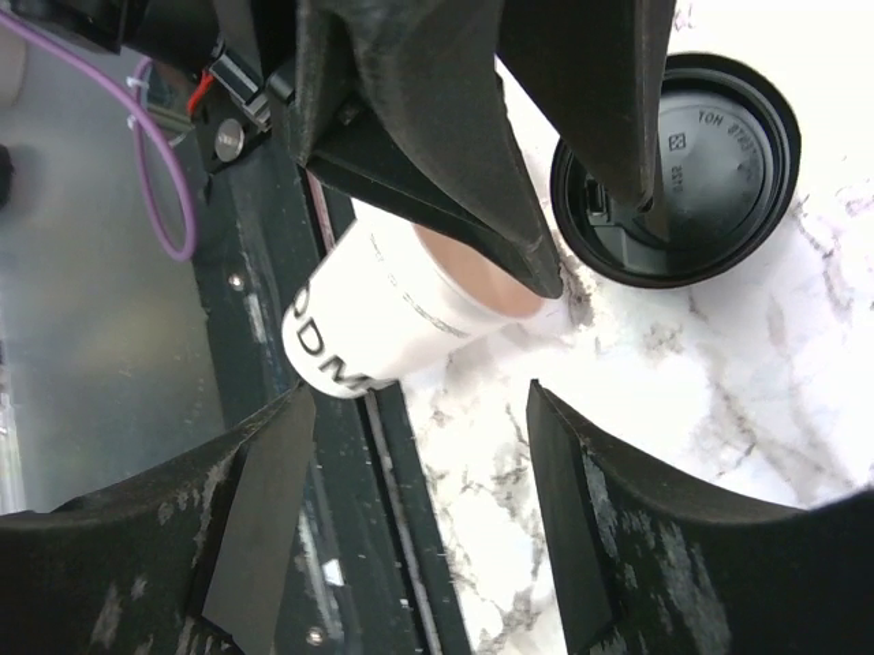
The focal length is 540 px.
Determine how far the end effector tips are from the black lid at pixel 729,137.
approximately 16.7cm
